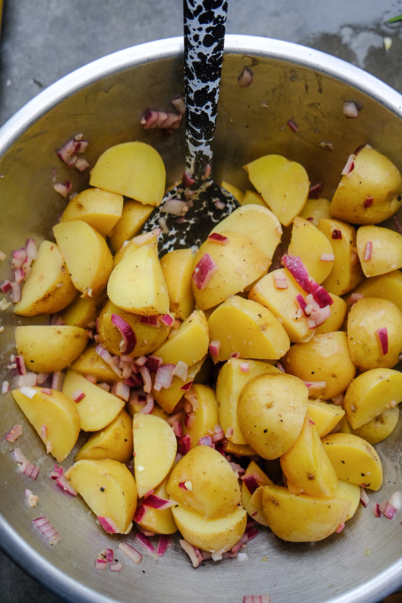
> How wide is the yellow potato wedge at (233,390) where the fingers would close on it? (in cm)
3.3
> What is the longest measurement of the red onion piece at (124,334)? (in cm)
2.0
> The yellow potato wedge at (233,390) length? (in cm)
4.7
